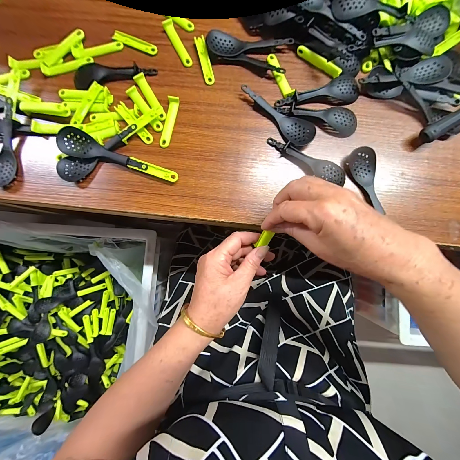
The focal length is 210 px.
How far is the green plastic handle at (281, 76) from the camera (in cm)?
32.8
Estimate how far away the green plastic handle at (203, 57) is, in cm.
33.3
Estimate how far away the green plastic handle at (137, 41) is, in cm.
33.9
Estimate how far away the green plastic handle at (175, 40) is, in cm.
33.5
